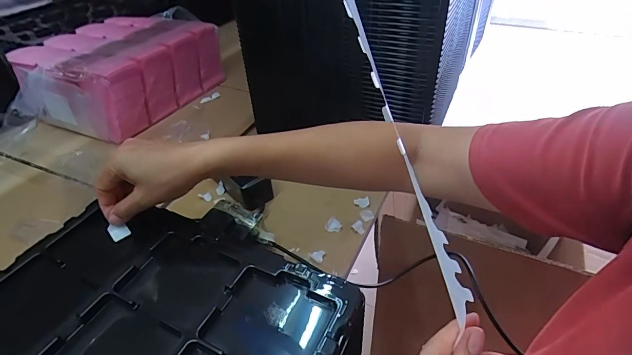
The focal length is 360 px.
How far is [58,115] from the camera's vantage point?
0.73 m

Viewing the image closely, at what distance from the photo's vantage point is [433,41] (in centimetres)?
67.2

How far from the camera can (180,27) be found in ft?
2.74

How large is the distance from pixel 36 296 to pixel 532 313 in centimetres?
68.3

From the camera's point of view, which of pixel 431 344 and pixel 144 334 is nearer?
pixel 431 344

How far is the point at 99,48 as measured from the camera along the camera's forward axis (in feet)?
2.51

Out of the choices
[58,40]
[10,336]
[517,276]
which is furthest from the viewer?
[58,40]

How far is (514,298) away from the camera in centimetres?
60.2

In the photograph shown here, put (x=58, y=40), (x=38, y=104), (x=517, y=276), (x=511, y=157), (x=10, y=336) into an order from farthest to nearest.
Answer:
(x=58, y=40) → (x=38, y=104) → (x=517, y=276) → (x=10, y=336) → (x=511, y=157)

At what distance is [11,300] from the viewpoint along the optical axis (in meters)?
0.34

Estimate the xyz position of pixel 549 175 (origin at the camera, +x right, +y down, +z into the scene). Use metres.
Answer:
(0.177, -0.002, 0.277)

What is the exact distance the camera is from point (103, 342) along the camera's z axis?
0.32m

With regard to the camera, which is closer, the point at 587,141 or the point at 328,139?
the point at 587,141

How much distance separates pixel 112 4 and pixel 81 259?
102.2 centimetres

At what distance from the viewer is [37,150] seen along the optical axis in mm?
716

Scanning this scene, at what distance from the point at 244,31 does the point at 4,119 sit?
55.5 centimetres

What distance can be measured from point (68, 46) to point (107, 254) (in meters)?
0.62

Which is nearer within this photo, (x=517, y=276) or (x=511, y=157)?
(x=511, y=157)

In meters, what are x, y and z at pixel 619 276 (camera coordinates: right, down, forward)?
(0.191, 0.063, 0.229)

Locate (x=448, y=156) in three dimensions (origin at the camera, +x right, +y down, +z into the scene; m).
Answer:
(0.131, -0.021, 0.361)

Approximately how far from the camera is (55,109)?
0.72 metres

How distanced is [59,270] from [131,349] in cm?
13.0

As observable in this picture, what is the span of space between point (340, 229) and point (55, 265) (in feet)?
1.12
